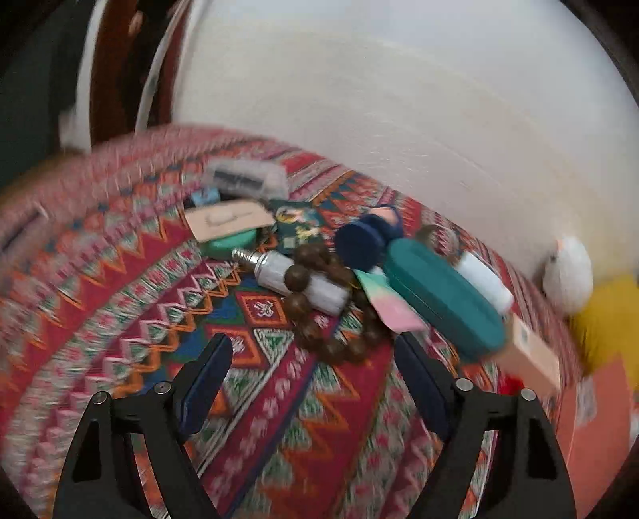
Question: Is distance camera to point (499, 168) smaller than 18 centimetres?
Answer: Nope

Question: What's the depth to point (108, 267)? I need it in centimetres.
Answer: I'd estimate 16.2 centimetres.

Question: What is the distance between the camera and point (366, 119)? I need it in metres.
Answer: That's 0.398 metres.

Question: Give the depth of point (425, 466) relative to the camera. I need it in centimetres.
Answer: 12.9 centimetres or so.

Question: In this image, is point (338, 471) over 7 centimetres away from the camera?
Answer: Yep

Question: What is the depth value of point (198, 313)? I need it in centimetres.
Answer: The depth is 16.9 centimetres.

